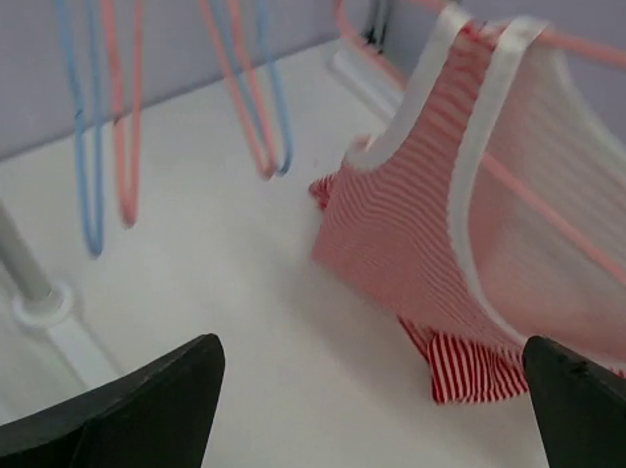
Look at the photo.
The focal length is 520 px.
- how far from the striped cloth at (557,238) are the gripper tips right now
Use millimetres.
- 183 mm
